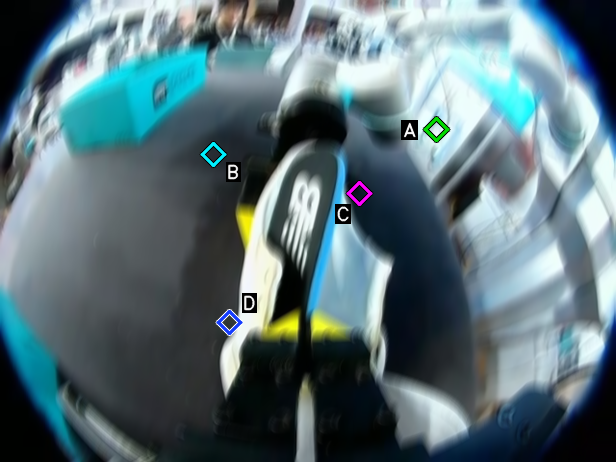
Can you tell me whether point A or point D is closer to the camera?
point D
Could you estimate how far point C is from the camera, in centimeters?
32.6
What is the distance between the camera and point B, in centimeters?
29.3
